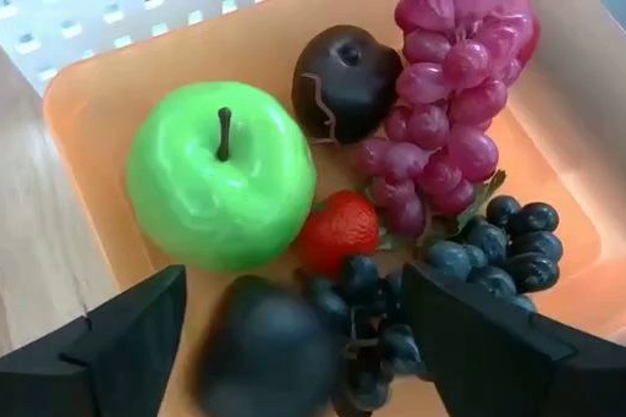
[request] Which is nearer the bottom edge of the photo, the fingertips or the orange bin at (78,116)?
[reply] The fingertips
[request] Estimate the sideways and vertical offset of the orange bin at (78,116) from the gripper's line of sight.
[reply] 8.8 cm to the left; 3.7 cm up
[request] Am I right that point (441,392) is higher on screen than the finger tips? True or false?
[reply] False
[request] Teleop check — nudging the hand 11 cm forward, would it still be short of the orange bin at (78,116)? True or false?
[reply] False
